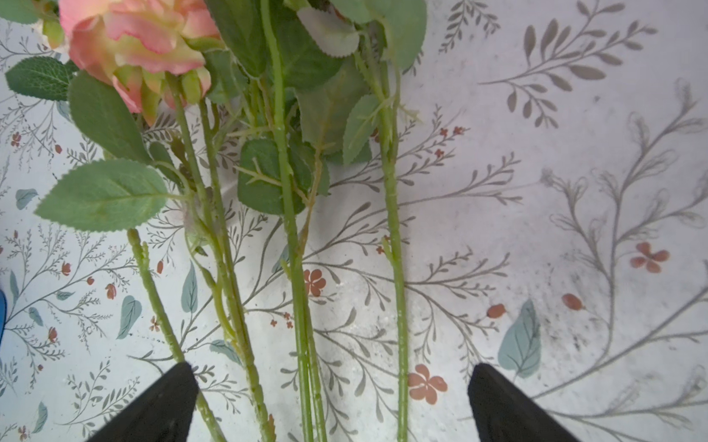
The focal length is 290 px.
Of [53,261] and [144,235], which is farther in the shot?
[53,261]

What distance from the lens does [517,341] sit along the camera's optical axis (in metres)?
0.139

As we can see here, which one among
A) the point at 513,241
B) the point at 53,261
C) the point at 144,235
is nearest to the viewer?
the point at 513,241

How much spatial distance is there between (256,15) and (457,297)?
0.158 metres

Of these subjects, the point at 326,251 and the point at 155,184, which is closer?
the point at 155,184

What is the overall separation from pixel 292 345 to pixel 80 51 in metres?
0.167

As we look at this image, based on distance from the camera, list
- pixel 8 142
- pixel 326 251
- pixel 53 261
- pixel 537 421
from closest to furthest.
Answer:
pixel 537 421 < pixel 326 251 < pixel 53 261 < pixel 8 142

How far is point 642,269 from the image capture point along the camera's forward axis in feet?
0.423

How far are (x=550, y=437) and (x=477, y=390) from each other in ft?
0.095

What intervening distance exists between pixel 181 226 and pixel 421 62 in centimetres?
18.0

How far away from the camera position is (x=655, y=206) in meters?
0.129

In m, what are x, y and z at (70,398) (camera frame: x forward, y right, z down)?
(0.212, -0.227, 0.133)

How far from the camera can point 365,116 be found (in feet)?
0.422

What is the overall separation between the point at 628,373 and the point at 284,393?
164mm

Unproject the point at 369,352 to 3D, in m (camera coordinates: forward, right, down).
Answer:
(0.155, 0.008, 0.066)

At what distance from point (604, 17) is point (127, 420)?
223 millimetres

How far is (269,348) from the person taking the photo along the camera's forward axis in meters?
0.170

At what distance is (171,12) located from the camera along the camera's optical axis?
11.8 centimetres

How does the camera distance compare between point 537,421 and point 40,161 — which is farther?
point 40,161

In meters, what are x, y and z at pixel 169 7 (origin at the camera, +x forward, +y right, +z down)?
(0.117, -0.080, -0.087)

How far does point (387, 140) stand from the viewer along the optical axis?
13.7cm

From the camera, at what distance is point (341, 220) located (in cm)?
16.2

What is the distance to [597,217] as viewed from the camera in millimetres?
133
